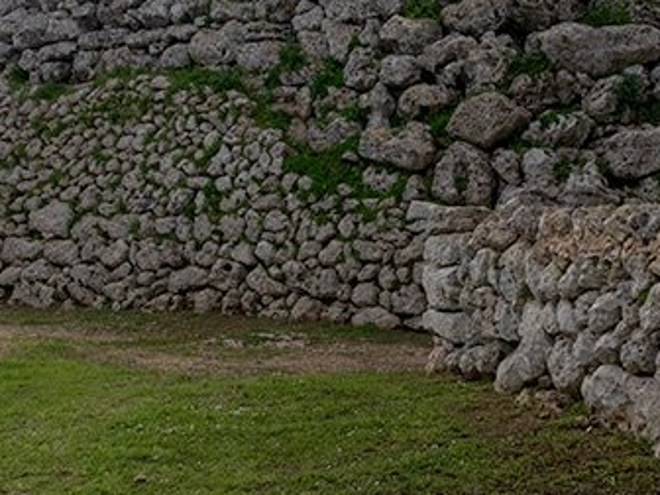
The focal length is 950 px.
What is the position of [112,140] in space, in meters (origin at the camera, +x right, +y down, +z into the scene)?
(-4.14, -2.05, 17.92)

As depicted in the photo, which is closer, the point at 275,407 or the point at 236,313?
the point at 275,407

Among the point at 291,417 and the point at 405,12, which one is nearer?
the point at 291,417

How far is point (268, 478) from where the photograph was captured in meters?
7.13

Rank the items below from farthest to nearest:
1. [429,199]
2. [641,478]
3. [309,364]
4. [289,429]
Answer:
[429,199] → [309,364] → [289,429] → [641,478]

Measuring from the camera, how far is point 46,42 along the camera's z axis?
20.2 metres

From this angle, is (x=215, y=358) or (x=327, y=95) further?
(x=327, y=95)

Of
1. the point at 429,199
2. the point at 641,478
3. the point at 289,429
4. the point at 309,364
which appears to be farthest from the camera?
the point at 429,199

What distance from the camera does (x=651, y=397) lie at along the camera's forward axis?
705 cm

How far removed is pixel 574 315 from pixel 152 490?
3750 millimetres

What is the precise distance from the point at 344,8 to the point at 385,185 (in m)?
3.78

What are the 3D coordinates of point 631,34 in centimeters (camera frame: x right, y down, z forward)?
(496, -352, 1560)

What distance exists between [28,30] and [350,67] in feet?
26.2

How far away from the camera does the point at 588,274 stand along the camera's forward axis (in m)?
8.05

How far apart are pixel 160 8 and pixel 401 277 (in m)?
8.03

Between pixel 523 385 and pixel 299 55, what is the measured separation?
33.2ft

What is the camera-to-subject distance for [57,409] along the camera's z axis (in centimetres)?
970

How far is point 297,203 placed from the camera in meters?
16.0

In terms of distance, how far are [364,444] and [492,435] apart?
3.28ft

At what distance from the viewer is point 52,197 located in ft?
58.5

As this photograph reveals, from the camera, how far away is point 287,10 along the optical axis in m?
18.0

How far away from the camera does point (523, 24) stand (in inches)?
640

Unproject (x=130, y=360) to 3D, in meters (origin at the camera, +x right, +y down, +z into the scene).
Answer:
(-2.67, 1.49, 12.85)
